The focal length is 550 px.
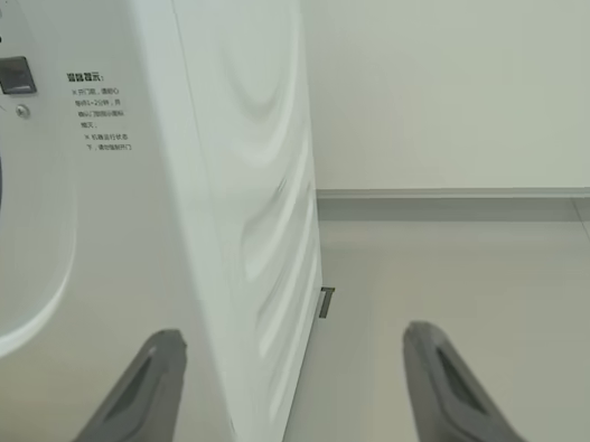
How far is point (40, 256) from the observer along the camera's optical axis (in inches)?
16.43

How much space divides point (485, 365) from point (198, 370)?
1.471ft

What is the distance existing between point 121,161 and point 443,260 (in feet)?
2.30

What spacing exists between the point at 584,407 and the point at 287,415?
364 millimetres

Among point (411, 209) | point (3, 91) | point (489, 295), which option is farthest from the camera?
point (411, 209)

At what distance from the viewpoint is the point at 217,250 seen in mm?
411

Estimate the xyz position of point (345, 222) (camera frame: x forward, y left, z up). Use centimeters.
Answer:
(106.0, -9.9, -0.5)

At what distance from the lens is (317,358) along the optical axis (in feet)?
2.50

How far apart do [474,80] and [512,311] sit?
36.5 centimetres

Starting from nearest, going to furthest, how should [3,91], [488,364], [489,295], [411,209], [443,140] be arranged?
[3,91] → [488,364] → [489,295] → [443,140] → [411,209]

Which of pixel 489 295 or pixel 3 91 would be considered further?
pixel 489 295

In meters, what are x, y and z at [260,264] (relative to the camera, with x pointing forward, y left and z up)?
(0.522, 0.031, -0.042)

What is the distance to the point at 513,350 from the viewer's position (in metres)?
0.74

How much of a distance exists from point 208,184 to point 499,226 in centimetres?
74.7

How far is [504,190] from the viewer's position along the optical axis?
3.181 feet

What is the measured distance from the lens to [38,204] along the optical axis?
0.39 m

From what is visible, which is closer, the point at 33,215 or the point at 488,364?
the point at 33,215

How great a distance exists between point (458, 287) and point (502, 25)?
1.312 feet

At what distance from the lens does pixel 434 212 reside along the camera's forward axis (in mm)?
1062

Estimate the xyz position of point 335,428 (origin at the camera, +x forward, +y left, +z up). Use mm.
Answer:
(660, -51, -255)

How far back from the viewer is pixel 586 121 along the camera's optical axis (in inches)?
35.62

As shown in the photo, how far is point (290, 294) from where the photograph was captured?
0.65m

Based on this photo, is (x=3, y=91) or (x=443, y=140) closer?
(x=3, y=91)
